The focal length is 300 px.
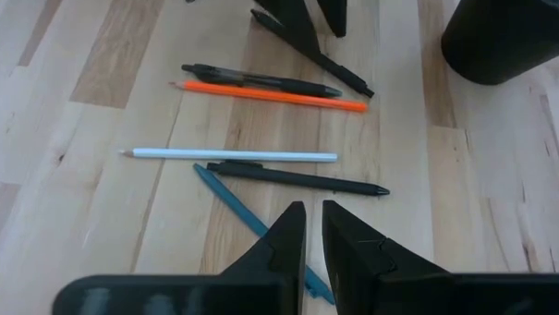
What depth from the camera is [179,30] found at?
11.28 inches

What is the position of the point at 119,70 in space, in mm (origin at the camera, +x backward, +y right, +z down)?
(-265, -141, -77)

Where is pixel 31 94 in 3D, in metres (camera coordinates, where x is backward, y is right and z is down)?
(-0.250, -0.205, -0.052)

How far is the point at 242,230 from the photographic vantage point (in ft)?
0.74

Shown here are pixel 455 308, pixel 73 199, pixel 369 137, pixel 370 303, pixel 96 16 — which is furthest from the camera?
pixel 96 16

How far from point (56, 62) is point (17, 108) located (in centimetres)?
5.1

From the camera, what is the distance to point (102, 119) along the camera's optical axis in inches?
9.73

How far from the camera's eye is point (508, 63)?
0.26 metres

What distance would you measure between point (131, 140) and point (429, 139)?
25.6 cm

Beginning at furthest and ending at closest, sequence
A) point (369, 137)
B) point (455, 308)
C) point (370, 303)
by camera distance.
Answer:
point (369, 137)
point (370, 303)
point (455, 308)

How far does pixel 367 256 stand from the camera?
0.07m

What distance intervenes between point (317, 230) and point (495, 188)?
16.5 centimetres

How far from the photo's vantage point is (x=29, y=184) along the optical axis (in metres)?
0.22

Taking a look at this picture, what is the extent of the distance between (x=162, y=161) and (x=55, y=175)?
7.8cm

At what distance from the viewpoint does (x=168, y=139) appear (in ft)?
0.81

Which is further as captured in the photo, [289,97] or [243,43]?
[243,43]

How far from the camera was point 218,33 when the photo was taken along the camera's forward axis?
0.949 ft

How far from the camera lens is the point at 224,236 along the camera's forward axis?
0.730ft

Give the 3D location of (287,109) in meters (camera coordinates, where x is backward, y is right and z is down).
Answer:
(-0.266, 0.008, -0.043)

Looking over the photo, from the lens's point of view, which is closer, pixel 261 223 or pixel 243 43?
pixel 261 223

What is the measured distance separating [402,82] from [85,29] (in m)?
0.30

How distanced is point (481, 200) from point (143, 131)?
0.953 feet

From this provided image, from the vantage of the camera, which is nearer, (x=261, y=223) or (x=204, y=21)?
(x=261, y=223)
